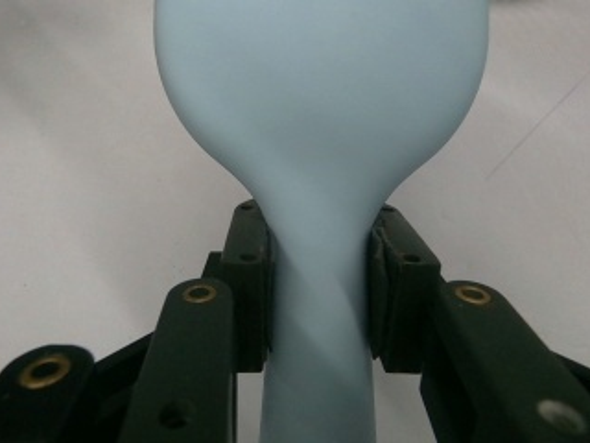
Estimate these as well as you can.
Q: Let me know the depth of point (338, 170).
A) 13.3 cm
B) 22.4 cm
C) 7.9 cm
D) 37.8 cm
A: C)
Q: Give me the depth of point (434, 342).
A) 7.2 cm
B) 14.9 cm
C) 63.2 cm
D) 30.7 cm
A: A)
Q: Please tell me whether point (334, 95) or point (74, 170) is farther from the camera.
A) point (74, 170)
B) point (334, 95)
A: A)
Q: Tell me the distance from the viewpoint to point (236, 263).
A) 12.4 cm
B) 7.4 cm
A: B)
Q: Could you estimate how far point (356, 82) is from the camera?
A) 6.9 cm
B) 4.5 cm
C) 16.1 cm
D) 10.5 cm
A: A)
